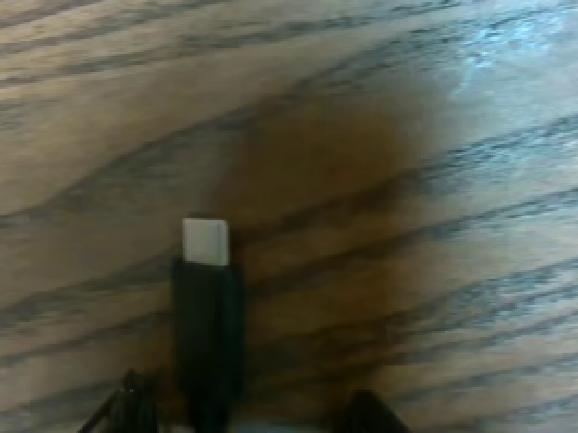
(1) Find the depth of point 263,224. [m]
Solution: 0.096 m
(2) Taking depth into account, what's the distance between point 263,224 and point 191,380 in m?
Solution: 0.028 m
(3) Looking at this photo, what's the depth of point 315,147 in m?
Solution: 0.094 m
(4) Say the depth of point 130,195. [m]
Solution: 0.098 m
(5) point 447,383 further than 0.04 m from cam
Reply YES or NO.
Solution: YES
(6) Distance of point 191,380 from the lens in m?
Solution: 0.098 m
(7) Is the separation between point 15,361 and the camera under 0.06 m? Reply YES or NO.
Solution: NO
